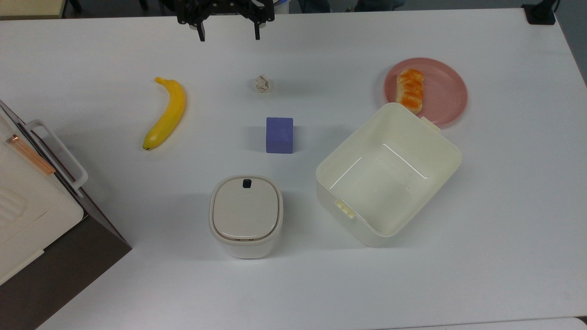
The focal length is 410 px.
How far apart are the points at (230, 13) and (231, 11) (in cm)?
0.4
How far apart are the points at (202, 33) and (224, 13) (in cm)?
6.3
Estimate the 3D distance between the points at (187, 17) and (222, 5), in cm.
6.5
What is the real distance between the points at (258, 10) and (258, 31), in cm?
3.5
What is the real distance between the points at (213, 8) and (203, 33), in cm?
8.3
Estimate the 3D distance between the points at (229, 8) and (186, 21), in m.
0.077
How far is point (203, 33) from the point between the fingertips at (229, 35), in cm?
4.4
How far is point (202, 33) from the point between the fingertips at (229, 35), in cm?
4.8
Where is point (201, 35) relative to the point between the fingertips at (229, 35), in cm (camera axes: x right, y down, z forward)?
-4.4, 0.6, -2.0
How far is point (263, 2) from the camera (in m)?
0.617
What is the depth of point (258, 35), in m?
0.685
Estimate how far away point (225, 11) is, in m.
0.632
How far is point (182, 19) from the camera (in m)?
0.639
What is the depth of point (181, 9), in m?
0.621
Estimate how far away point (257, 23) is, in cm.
65.6
